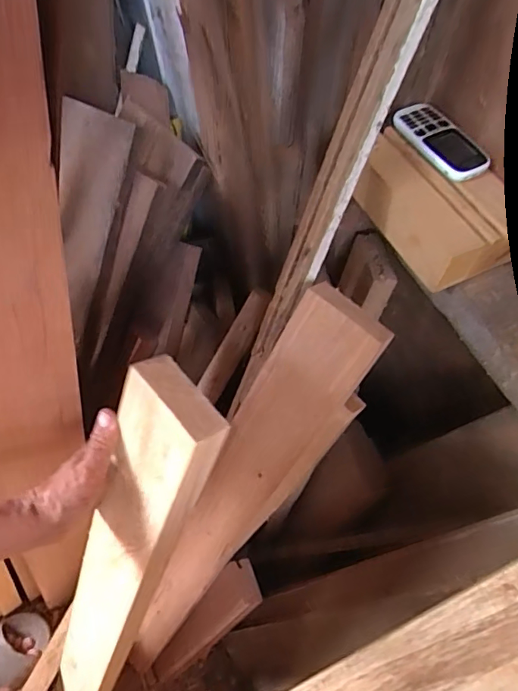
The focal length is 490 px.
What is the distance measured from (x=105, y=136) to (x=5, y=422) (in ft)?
1.72

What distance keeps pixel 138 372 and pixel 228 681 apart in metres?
0.78

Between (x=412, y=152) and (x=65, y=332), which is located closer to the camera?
(x=65, y=332)

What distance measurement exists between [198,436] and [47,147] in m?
0.22

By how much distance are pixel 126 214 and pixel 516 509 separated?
27.19 inches

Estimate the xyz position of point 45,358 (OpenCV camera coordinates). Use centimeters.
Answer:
(-18.3, 1.1, 42.2)

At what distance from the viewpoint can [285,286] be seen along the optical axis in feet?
1.72

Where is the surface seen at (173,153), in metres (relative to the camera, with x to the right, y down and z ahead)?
(-0.142, -0.317, 0.816)

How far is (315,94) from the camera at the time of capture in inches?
21.69

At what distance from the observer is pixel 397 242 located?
497 millimetres

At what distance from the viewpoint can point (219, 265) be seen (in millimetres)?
1010

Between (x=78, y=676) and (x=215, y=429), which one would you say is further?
(x=78, y=676)

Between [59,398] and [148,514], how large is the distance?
14.3 cm

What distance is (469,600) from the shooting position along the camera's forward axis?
1.534ft

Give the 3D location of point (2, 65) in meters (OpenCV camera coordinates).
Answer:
(-0.132, -0.144, 0.254)

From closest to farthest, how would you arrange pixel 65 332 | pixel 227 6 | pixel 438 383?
pixel 65 332 → pixel 227 6 → pixel 438 383

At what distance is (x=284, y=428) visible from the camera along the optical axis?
537mm

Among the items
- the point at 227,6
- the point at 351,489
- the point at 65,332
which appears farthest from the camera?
the point at 351,489

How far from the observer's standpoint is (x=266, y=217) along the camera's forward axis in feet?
2.34

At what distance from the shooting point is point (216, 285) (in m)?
1.01

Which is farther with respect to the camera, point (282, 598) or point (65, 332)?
point (282, 598)

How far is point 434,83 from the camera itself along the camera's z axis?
496 millimetres

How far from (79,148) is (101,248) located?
173 mm
